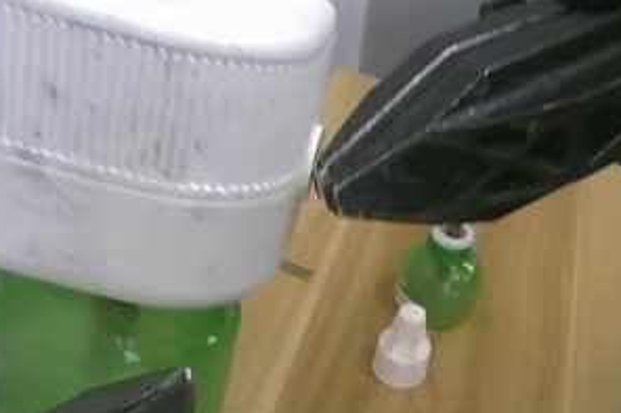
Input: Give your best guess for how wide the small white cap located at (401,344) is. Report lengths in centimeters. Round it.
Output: I'd estimate 3 centimeters.
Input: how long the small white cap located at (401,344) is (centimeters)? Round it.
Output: I'd guess 4 centimeters.
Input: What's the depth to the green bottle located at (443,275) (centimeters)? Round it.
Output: Its depth is about 43 centimeters.
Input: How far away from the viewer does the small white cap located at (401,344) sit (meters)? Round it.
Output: The small white cap located at (401,344) sits about 0.41 meters away.
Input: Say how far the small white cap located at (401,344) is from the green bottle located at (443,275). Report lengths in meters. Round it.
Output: They're about 0.05 meters apart.
